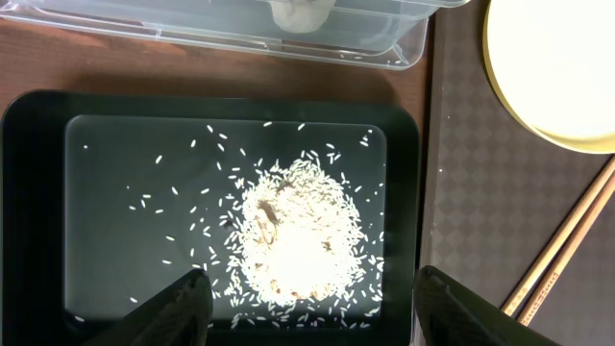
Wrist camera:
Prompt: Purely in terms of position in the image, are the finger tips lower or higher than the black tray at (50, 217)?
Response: lower

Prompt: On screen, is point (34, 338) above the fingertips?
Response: no

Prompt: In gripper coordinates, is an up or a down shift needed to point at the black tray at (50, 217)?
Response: down

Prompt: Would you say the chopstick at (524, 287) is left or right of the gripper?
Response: right

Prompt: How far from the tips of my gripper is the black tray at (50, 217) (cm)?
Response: 22.7 centimeters

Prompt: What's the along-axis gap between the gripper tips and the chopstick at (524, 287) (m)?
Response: 0.121 meters

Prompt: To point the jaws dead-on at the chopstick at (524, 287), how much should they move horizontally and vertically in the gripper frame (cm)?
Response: right 18.1 centimeters / down 12.8 centimeters

